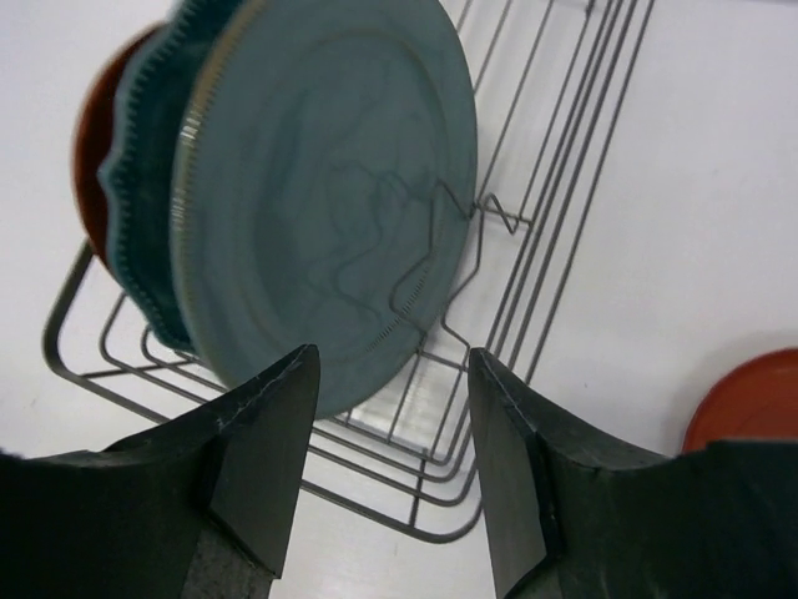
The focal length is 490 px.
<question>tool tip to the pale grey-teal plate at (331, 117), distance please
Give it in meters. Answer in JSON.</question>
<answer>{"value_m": 0.119}</answer>
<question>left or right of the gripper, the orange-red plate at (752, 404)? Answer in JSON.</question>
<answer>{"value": "right"}</answer>
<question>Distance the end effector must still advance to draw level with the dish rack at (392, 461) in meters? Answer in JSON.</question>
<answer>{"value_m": 0.048}</answer>
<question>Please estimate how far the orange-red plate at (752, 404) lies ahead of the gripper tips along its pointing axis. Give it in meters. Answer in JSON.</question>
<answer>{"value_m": 0.068}</answer>
